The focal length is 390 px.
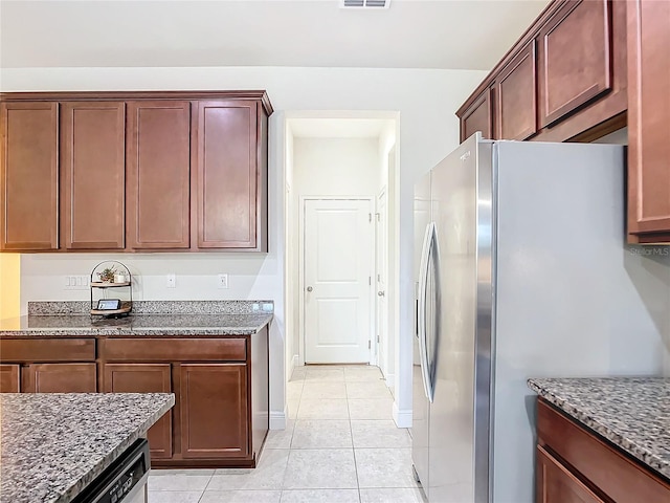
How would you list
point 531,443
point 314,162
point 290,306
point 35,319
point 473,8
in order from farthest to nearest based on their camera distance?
point 314,162 → point 290,306 → point 35,319 → point 473,8 → point 531,443

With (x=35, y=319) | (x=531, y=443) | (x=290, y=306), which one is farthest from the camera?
(x=290, y=306)

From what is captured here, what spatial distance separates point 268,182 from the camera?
301cm

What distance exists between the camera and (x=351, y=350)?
4715 mm

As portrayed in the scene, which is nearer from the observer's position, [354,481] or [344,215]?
[354,481]

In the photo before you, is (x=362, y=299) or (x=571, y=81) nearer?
(x=571, y=81)

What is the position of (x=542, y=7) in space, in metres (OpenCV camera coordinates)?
(1.18, -1.38, 2.24)

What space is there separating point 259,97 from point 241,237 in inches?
37.6

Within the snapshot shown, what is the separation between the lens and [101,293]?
2.97m

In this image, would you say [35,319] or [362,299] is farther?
[362,299]

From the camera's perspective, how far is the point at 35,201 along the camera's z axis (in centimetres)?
266

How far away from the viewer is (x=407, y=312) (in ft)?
9.82

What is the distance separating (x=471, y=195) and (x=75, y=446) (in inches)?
55.3

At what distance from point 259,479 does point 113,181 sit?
6.99ft

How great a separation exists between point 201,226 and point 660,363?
2.50 metres

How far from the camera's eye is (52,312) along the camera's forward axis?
296 cm

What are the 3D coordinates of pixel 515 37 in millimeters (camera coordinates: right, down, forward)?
(1172, -1389, 2553)

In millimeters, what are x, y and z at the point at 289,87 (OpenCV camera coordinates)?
(-348, -1252, 3008)

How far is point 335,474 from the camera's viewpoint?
2.39 meters

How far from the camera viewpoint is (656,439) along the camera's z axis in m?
0.97

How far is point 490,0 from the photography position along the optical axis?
86.6 inches

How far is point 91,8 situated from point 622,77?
2.70 m

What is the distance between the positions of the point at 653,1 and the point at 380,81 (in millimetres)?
1998
